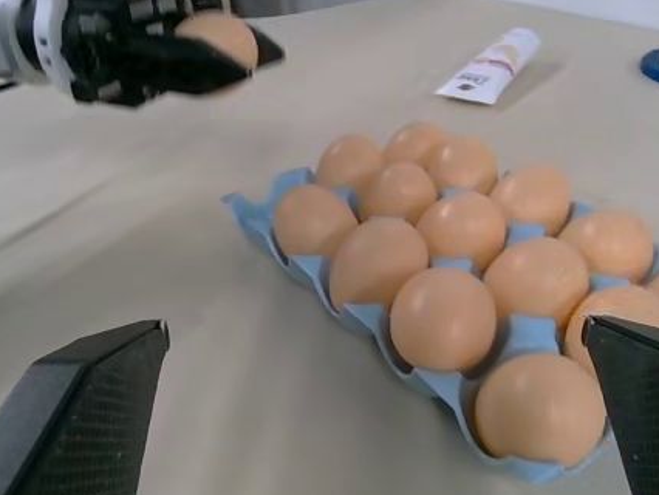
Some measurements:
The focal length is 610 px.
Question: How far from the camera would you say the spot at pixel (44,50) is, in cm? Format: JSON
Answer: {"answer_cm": 33.0}

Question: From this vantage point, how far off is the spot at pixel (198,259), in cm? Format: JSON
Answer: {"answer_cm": 35.0}

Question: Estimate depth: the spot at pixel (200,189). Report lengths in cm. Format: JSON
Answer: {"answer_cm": 42.5}

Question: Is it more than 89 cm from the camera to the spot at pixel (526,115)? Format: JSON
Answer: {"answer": false}

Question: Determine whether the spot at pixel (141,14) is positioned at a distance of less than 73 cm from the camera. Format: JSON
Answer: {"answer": true}

